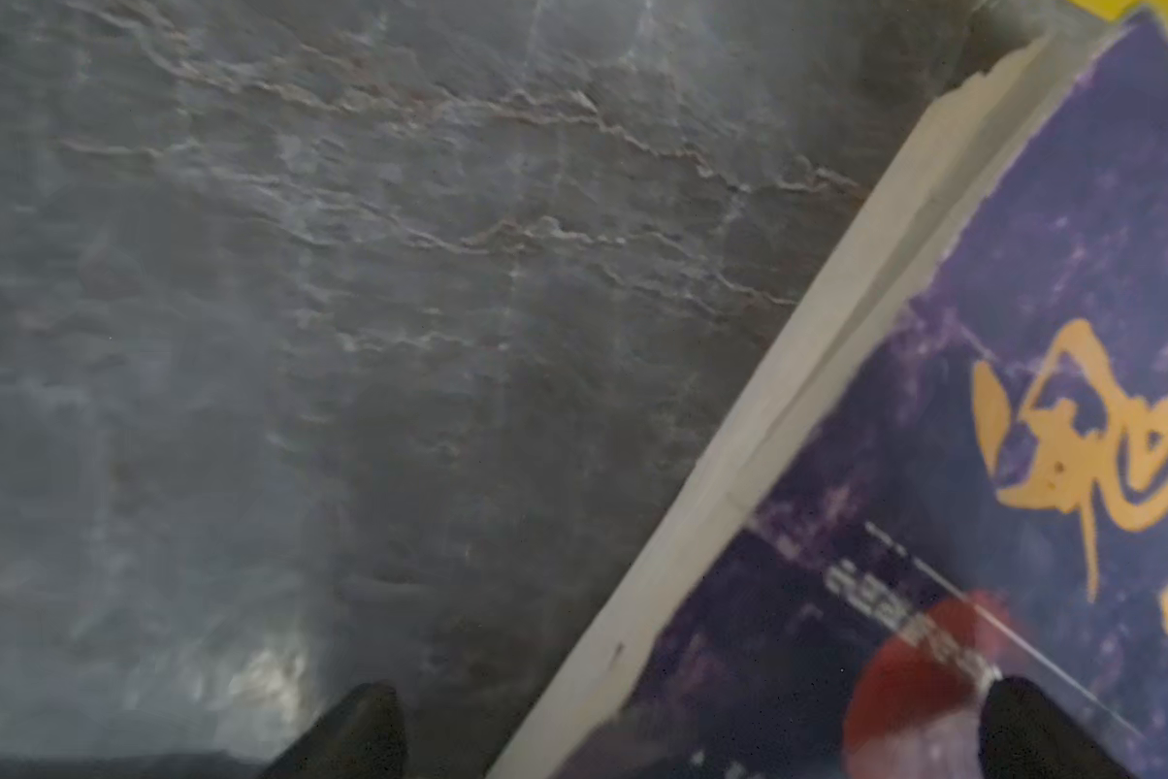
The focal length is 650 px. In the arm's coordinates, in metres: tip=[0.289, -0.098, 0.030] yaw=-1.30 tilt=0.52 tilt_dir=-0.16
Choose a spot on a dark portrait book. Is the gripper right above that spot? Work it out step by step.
Dark portrait book: at (1078, 454)
Spot straight below the gripper: (671, 729)
Error right in the picture ≈ 0.058 m
Error up in the picture ≈ 0.037 m
Picture right, in the arm's axes = (cos(yaw), sin(yaw)) = (cos(-1.30), sin(-1.30)) = (0.267, -0.964)
Picture up, in the arm's axes = (-sin(yaw), cos(yaw)) = (0.964, 0.267)
Move = error right * picture right + error up * picture up = 0.058 * (0.267, -0.964) + 0.037 * (0.964, 0.267) = (0.051, -0.046) m
Target = tip + move = (0.289, -0.098) + (0.051, -0.046) = (0.340, -0.144) m
Length of the move = sqrt(0.051^2 + (-0.046)^2) = 0.069 m
Lined up (within 0.02 m)? 0.069 >= 0.02, so no
